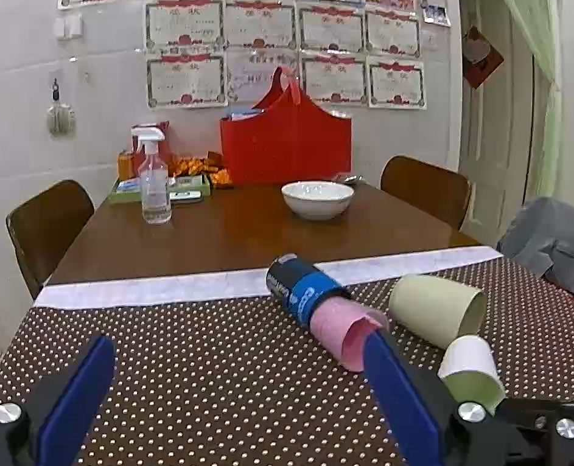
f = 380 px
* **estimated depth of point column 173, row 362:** 14.7 in
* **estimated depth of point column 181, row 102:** 46.8 in
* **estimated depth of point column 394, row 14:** 50.6 in
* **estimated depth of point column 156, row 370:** 14.2 in
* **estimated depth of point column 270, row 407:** 12.7 in
